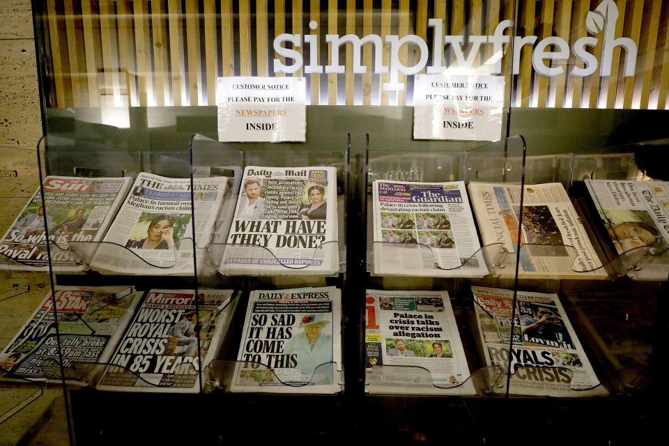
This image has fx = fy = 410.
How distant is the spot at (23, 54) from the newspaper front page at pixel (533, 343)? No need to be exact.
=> 170 cm.
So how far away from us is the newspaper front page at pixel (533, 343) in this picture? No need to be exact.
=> 108 cm.
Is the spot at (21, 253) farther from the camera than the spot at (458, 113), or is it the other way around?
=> The spot at (458, 113).
